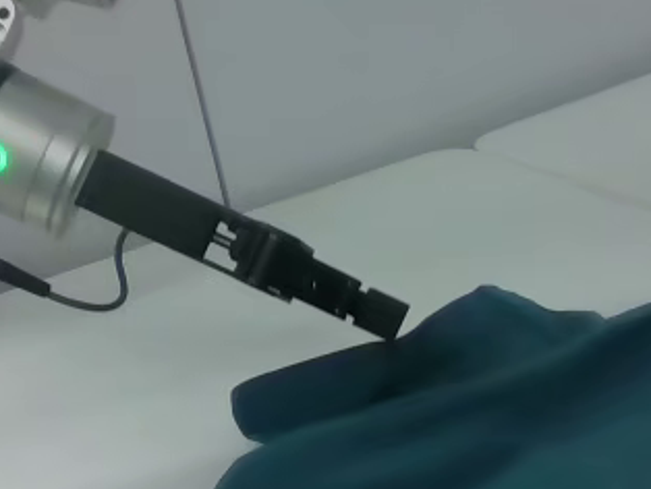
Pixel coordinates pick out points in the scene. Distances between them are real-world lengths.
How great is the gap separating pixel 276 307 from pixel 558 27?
0.385 m

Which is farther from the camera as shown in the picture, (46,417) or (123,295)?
(123,295)

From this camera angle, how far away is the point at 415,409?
519mm

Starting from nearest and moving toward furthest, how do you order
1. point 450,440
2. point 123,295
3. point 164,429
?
point 450,440, point 164,429, point 123,295

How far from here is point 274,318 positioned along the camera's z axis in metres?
0.694

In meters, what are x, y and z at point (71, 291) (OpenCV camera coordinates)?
(-0.163, 0.030, 0.804)

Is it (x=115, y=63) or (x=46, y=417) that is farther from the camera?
(x=115, y=63)

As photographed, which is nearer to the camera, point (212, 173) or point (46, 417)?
point (46, 417)

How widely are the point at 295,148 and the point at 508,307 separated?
13.92 inches

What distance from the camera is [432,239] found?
0.755m

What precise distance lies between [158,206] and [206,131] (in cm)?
41.9

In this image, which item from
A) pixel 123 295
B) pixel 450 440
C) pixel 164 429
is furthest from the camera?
pixel 123 295

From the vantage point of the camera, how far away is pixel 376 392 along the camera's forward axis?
21.88 inches

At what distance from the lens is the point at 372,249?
2.498 feet

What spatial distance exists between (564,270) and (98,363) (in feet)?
0.844

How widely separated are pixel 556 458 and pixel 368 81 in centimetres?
47.6

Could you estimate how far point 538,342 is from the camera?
0.570m

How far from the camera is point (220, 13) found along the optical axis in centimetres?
86.2

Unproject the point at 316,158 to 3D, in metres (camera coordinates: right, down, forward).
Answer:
(-0.007, -0.063, 0.918)

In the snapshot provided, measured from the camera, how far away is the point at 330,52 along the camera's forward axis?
0.900m

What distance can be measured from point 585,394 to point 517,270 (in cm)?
16.0

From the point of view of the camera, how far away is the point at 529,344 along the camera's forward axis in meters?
0.570

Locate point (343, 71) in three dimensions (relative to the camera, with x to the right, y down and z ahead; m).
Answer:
(0.013, -0.124, 0.907)
